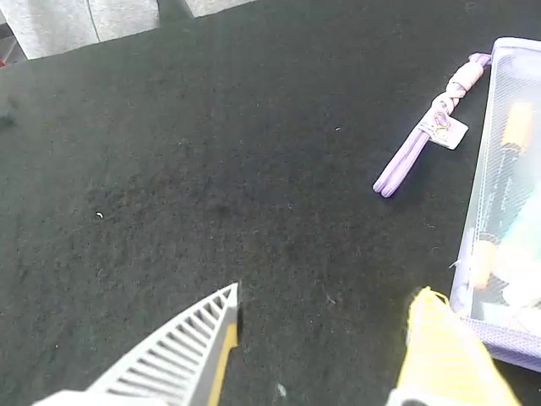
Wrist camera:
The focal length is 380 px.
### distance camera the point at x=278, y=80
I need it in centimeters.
34.2

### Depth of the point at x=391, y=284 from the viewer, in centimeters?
23.4

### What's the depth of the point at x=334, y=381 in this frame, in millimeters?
214

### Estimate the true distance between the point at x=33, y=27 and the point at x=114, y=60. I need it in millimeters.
150

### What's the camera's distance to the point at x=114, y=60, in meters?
0.413

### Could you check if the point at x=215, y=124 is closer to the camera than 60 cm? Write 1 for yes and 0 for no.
1

